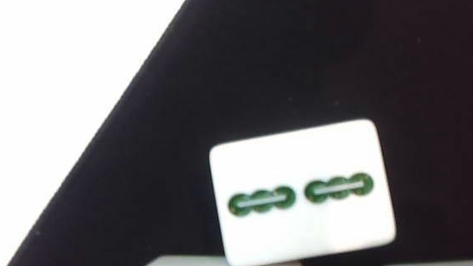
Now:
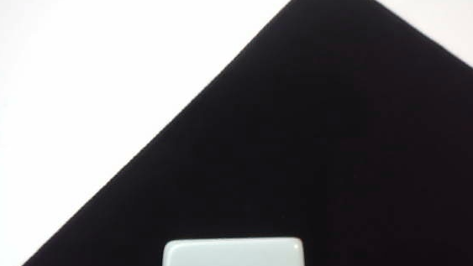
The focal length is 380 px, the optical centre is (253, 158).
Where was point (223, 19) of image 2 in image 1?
out of view
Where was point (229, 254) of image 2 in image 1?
[290, 150]
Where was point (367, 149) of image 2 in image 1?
[429, 3]
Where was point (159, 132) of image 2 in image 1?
[169, 24]
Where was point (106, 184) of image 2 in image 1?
[121, 96]
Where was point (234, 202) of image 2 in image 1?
[276, 94]
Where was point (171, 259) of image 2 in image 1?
[221, 165]
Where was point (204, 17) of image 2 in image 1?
out of view
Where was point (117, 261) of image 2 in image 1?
[155, 180]
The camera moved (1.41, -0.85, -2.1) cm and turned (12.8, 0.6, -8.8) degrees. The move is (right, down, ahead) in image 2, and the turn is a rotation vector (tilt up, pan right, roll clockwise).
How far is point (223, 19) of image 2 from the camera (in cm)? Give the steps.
Match in image 1: out of view, so can't triangulate
Estimated depth ≈ 16.9 cm
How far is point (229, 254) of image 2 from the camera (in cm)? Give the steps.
Match in image 1: (290, 150)
Lens distortion: small
With the camera's turn undone = (290, 150) rotated by (-12.8, -0.6, 8.8) degrees = (281, 241)
Parallax in x = 281 - 229 = 52 px
Pixels from centre = 281 - 253 = 28 px
Depth = (focal length × move right - pixels from centre × move ahead) / parallax = (380 × 1.41 - 28 × (-2.1)) / 52 = (535.8 - (-58.8)) / 52 = 594.6 / 52 = 11.4 cm
